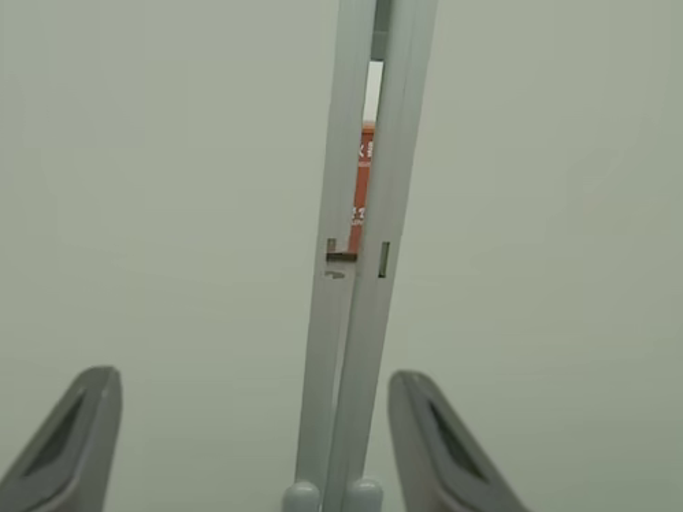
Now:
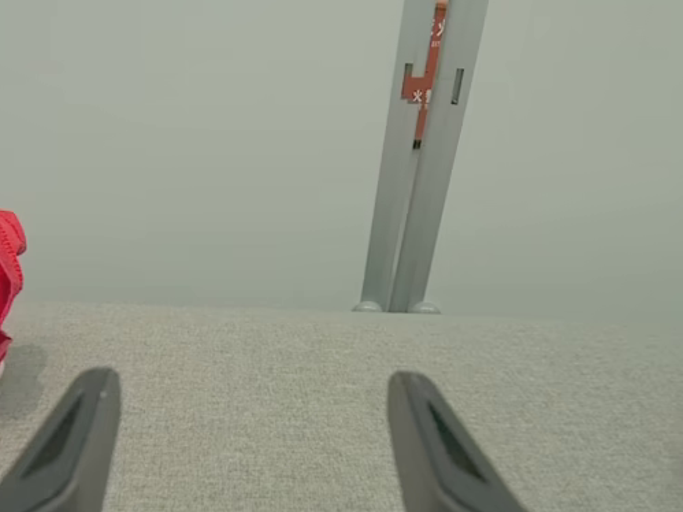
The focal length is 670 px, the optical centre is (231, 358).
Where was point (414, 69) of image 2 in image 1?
[335, 247]
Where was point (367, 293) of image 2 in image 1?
[300, 478]
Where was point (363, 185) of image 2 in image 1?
[288, 366]
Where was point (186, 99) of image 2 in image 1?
[88, 284]
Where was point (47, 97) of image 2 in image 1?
out of view
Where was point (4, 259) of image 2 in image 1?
out of view
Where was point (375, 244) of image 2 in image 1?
[306, 426]
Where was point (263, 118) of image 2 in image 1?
[175, 302]
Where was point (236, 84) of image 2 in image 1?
[143, 267]
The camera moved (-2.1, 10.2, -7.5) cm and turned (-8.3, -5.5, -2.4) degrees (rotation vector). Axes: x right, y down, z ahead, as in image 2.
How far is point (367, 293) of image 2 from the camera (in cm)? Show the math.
Same point in image 1: (300, 478)
Lens distortion: small
With the camera's turn undone = (300, 478) rotated by (8.3, 5.5, 2.4) degrees = (361, 385)
Disparity in y = 385 − 293 = 92 px
Pixels from centre = 385 − 358 = 27 px
Depth = (focal length × move down − pixels from centre × move ahead) ÷ disparity = (670 × 10.2 − 27 × (-7.5)) ÷ 92 = (6834 − (-202.5)) ÷ 92 = 7036.5 ÷ 92 = 76.5 cm
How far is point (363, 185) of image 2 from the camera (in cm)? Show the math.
Same point in image 1: (288, 366)
Lens distortion: small
With the camera's turn undone = (288, 366) rotated by (8.3, 5.5, 2.4) degrees = (356, 272)
Disparity in y = 272 − 185 = 87 px
Pixels from centre = 272 − 358 = -86 px
Depth = (focal length × move down − pixels from centre × move ahead) ÷ disparity = (670 × 10.2 − (-86) × (-7.5)) ÷ 87 = (6834 − 645) ÷ 87 = 6189 ÷ 87 = 71.1 cm
